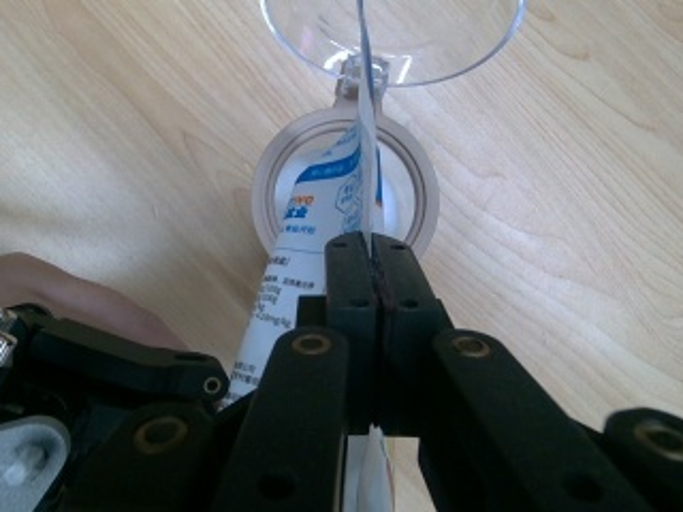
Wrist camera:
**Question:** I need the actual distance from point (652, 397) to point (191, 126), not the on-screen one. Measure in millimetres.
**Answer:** Around 340 mm, point to point.

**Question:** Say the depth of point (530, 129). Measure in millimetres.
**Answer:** Depth: 298 mm.

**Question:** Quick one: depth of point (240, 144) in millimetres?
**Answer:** Point (240, 144) sits about 281 mm away.

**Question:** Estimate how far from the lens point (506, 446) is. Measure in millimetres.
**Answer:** Point (506, 446) sits about 54 mm away.

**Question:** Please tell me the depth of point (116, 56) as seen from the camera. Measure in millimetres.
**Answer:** 275 mm, roughly.

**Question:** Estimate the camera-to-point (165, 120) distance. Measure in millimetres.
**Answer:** It's 277 mm away.

